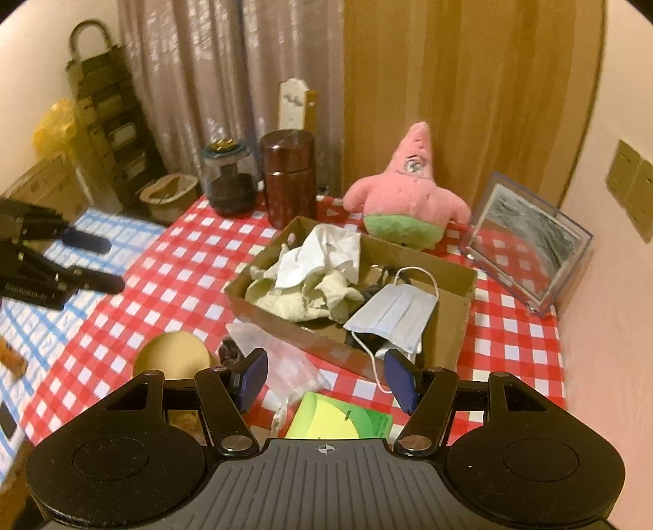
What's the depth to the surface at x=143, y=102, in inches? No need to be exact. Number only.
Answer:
65
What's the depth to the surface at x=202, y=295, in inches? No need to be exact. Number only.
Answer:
20
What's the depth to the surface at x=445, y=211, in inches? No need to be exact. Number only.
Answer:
21
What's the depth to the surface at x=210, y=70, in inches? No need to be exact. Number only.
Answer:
53
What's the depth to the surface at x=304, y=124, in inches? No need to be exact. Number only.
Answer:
40
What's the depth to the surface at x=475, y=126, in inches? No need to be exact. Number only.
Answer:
19
